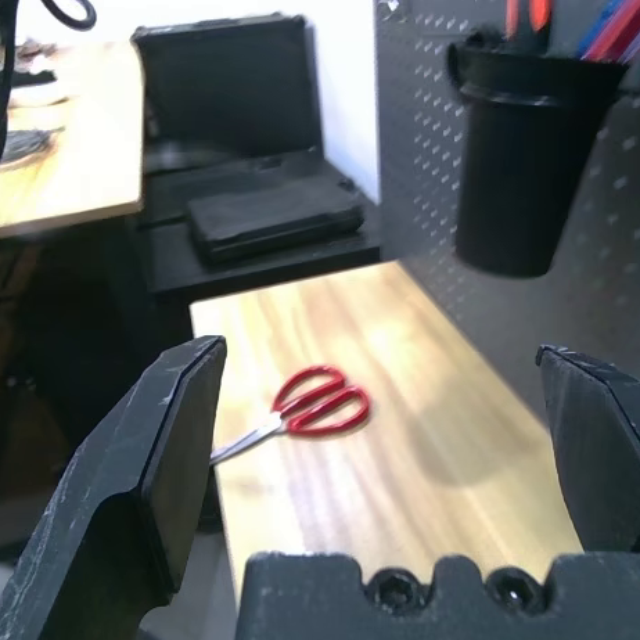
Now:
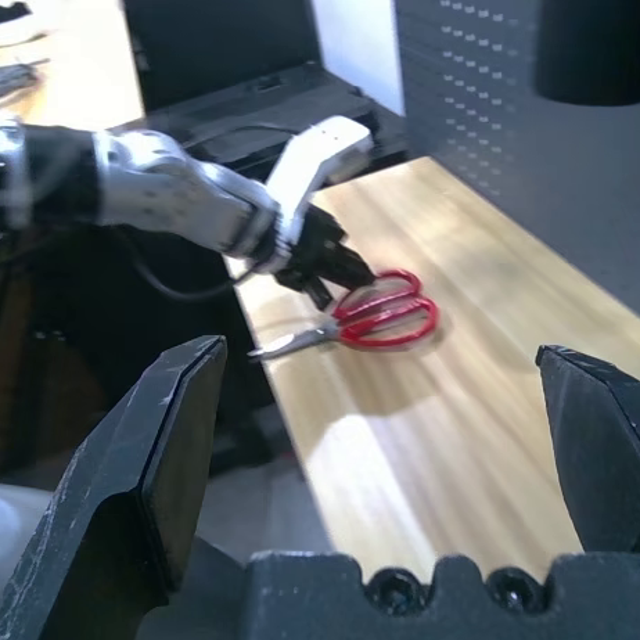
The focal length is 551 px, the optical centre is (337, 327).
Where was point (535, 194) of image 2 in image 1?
[478, 315]
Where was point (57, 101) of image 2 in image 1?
[64, 168]
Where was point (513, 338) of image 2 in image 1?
[440, 448]
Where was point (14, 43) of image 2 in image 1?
[37, 105]
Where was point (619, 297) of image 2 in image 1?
[541, 419]
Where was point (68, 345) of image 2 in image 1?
[38, 394]
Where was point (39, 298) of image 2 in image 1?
[17, 347]
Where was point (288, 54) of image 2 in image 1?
[292, 140]
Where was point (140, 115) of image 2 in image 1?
[136, 196]
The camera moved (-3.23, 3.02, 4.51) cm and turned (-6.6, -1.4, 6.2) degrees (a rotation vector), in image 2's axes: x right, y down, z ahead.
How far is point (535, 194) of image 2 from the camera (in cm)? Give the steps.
Match in image 1: (478, 315)
Lens distortion: small
With the camera's turn undone = (478, 315) rotated by (6.6, 1.4, -6.2) degrees = (488, 235)
Parallax in x = 488 - 535 = -47 px
Pixels from centre = 488 - 337 = 151 px
Depth = (focal length * move right - pixels from centre * move ahead) / parallax = (551 * (-3.23) - 151 * 4.51) / (-47) = (-1779.73 - 681.01) / (-47) = -2460.74 / (-47) = 52.4 cm
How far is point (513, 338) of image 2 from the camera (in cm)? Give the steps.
Match in image 1: (440, 448)
Lens distortion: small
With the camera's turn undone = (440, 448) rotated by (6.6, 1.4, -6.2) degrees = (461, 371)
Parallax in x = 461 - 513 = -52 px
Pixels from centre = 461 - 337 = 124 px
Depth = (focal length * move right - pixels from centre * move ahead) / parallax = (551 * (-3.23) - 124 * 4.51) / (-52) = (-1779.73 - 559.24) / (-52) = -2338.97 / (-52) = 45.0 cm
